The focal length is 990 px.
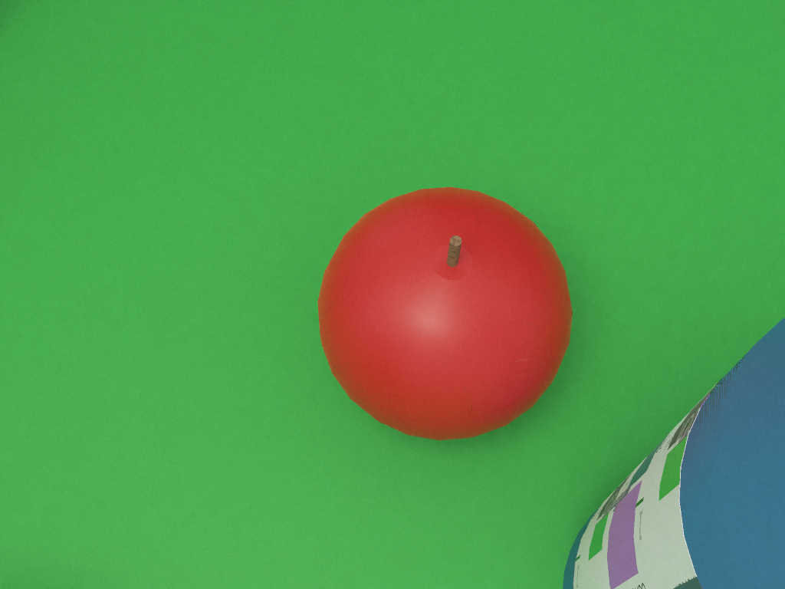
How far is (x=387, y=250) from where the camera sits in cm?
22.1

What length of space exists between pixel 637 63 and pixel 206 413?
16.9 cm

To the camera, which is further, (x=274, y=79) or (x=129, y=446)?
(x=274, y=79)

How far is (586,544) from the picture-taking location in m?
0.222

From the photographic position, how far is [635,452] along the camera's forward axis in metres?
0.258

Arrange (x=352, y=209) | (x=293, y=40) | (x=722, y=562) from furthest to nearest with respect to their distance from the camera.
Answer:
1. (x=293, y=40)
2. (x=352, y=209)
3. (x=722, y=562)

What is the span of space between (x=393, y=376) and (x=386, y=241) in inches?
1.19

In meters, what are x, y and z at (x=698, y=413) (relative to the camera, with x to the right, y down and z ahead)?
(0.048, 0.019, 0.155)

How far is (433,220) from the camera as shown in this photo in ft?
0.731

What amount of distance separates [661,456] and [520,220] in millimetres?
77

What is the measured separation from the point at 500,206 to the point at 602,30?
113mm

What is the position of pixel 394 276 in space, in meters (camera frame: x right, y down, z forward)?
(0.000, -0.004, 0.217)

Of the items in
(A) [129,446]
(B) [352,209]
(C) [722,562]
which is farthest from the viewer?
(B) [352,209]

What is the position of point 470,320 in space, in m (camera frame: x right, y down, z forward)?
(0.017, 0.006, 0.213)

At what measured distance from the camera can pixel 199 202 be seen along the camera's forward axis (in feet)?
0.941

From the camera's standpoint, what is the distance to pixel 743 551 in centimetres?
12.8

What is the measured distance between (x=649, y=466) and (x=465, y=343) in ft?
0.166

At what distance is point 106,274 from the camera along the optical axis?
0.277 meters

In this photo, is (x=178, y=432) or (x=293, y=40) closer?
(x=178, y=432)

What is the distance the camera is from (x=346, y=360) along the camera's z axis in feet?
0.740

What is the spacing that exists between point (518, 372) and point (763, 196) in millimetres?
117

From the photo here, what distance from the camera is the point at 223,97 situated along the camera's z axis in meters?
0.302
